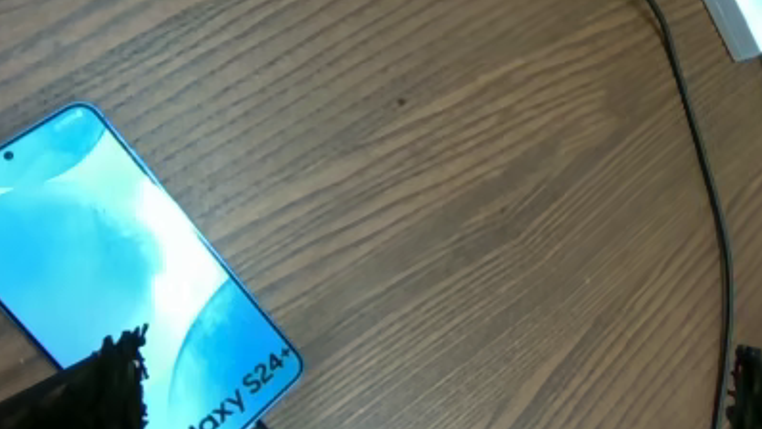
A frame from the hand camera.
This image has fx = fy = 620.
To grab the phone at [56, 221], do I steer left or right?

I'm going with left.

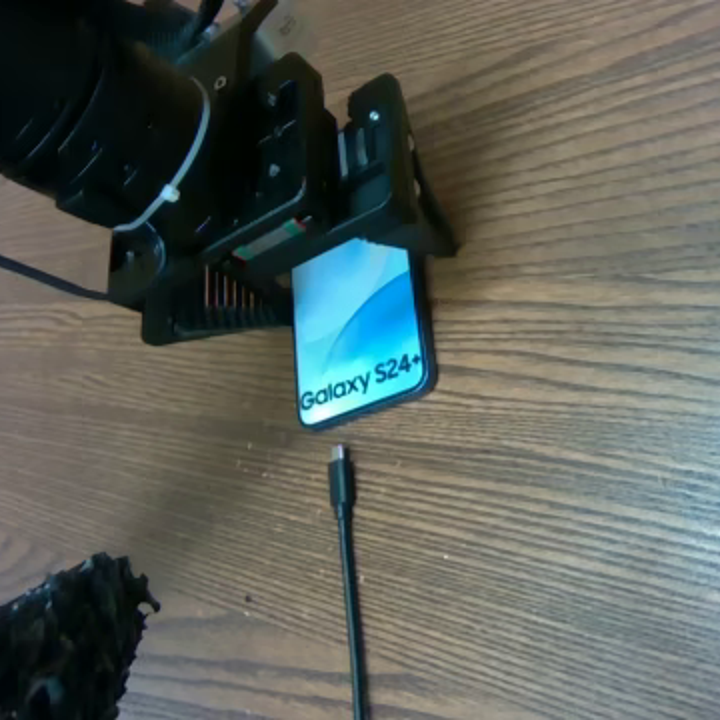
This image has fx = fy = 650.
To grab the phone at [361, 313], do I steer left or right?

I'm going with left.

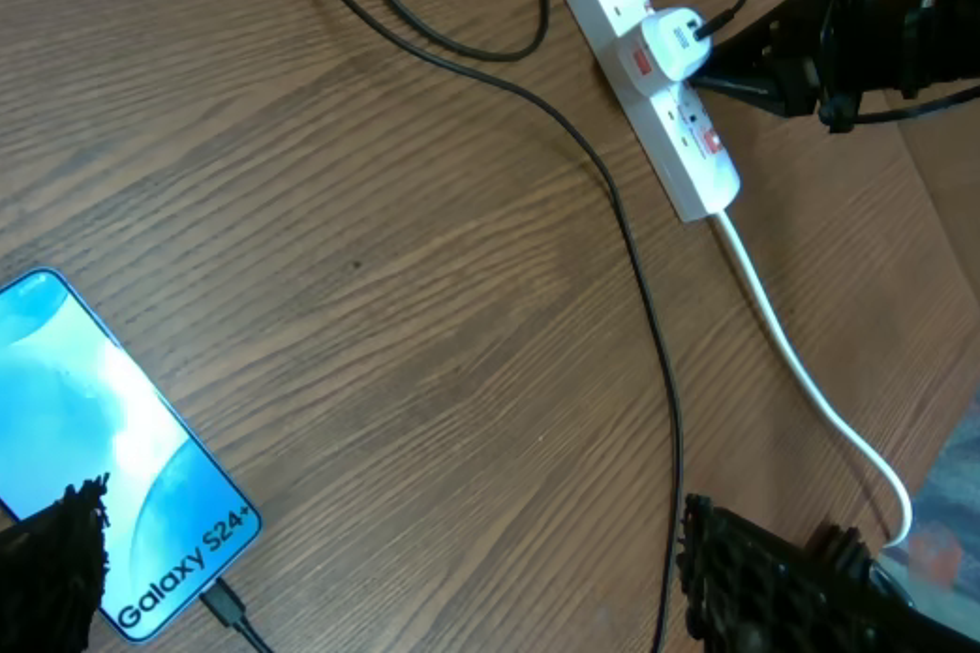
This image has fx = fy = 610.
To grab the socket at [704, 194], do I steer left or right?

I'm going with right.

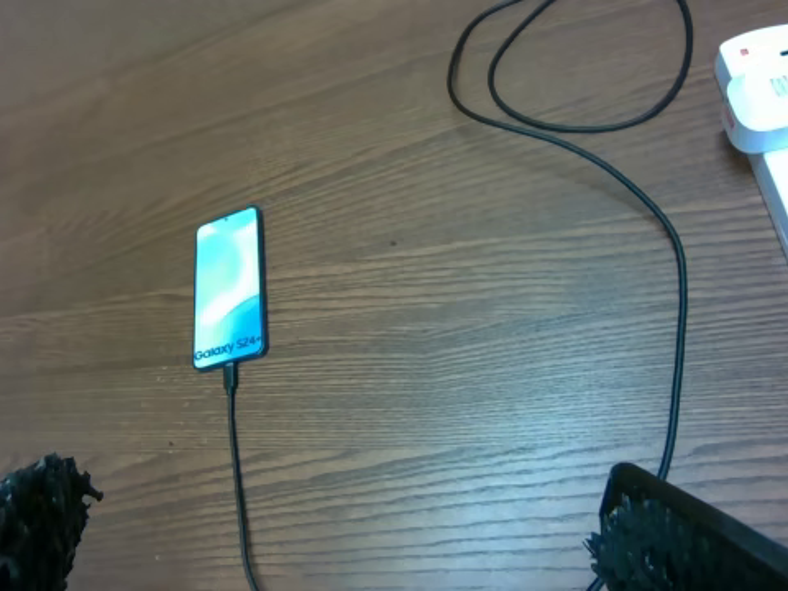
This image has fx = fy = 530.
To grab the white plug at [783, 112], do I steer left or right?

I'm going with right.

